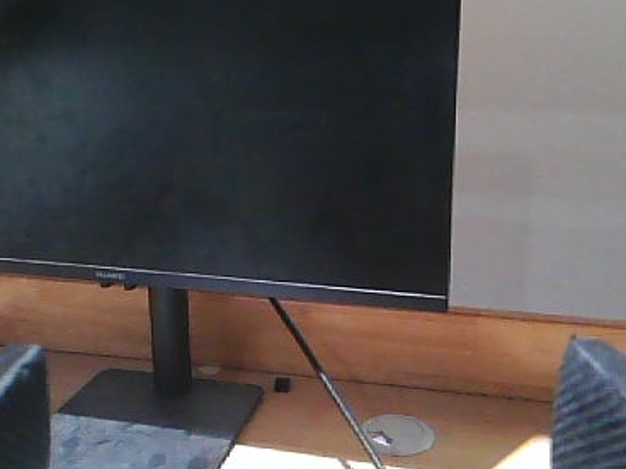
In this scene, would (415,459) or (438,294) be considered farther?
(415,459)

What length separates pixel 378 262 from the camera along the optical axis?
24.71 inches

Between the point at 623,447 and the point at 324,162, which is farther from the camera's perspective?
the point at 324,162

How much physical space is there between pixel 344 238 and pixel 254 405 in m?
0.244

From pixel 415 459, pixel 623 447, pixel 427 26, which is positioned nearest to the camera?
pixel 623 447

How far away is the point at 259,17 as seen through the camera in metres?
0.605

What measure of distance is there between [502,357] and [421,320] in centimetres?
8.4

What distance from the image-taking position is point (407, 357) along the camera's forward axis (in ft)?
2.756

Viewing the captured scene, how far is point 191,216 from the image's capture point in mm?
655

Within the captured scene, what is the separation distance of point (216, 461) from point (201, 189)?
23.1 centimetres

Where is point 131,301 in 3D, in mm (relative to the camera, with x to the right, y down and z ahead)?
(-189, 70, 886)

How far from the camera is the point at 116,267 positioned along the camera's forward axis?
68.1cm

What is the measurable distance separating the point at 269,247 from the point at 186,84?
0.457ft

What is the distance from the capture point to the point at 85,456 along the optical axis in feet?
2.352

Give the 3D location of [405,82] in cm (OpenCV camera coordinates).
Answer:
(6.6, -10.8, 59.1)

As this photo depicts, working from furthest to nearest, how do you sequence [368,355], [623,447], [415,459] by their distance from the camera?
1. [368,355]
2. [415,459]
3. [623,447]

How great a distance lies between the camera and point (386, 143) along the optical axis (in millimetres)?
605

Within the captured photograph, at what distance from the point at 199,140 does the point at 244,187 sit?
50 mm

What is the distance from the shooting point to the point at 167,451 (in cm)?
72.3

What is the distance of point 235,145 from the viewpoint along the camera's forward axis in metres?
0.633

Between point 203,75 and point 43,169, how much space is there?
159 millimetres

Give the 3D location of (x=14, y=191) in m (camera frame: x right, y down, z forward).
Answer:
(-0.243, -0.036, 0.688)

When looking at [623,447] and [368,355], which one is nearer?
[623,447]
